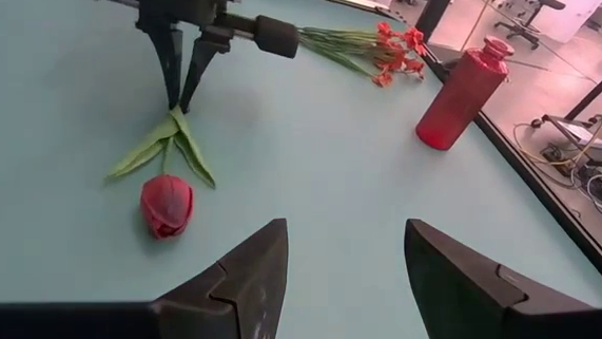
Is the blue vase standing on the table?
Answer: The vase on the table is red, not blue.
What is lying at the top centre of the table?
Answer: It's a bunch of orange-red flowers with green stems.
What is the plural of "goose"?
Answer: Geese
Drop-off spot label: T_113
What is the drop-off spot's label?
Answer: T_113
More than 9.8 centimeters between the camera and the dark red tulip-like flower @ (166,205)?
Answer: Yes
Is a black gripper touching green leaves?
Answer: Yes, at the upper left.
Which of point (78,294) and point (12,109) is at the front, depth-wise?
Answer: Point (78,294)
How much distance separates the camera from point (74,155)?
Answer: 27 centimeters
